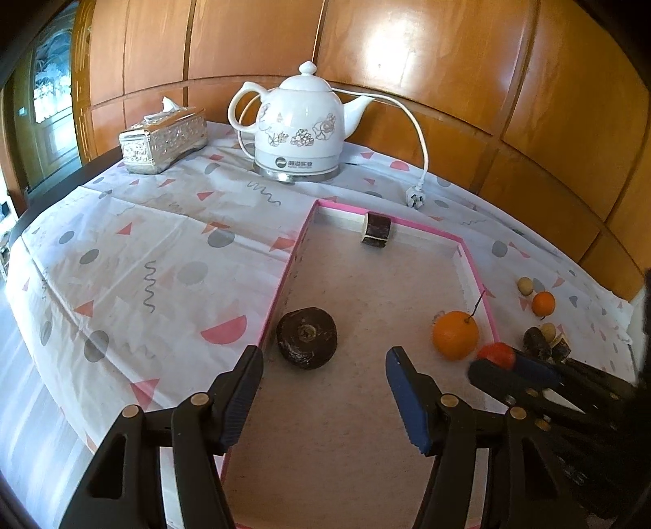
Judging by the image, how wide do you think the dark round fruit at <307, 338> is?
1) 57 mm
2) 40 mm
2)

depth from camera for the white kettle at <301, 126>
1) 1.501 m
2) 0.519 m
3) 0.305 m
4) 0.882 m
3)

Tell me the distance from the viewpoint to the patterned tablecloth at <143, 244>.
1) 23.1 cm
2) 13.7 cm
1)

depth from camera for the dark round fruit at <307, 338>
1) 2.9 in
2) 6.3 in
2)

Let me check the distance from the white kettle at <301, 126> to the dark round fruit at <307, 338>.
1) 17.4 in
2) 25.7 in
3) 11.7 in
3)

